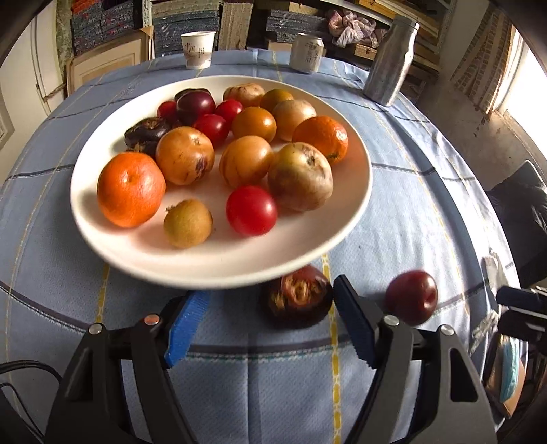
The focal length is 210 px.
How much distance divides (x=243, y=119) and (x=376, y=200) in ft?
0.458

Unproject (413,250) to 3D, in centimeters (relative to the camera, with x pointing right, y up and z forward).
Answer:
(12.8, -2.2, 15.6)

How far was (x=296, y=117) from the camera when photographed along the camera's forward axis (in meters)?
0.164

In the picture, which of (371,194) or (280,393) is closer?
(280,393)

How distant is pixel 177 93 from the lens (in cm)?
19.0

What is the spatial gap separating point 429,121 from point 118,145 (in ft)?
1.766

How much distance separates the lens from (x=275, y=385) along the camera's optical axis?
96 mm

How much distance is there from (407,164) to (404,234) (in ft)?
0.400

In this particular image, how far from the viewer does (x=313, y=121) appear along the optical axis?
0.145 meters

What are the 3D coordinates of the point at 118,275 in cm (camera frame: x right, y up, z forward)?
(-10.5, -3.5, 11.5)

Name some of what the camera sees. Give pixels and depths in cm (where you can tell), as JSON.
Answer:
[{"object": "paper cup", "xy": [197, 50]}, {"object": "white plate", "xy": [219, 266], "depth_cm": 11.0}, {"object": "dark mangosteen", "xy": [296, 298], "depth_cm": 10.6}]

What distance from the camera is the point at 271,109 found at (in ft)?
0.600

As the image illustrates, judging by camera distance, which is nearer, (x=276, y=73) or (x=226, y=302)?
(x=226, y=302)

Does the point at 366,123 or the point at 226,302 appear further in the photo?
the point at 366,123

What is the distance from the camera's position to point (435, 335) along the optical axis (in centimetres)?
6.0

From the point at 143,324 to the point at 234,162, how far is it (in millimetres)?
105

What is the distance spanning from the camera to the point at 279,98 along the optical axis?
17.8 cm

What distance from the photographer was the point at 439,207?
19.2 centimetres
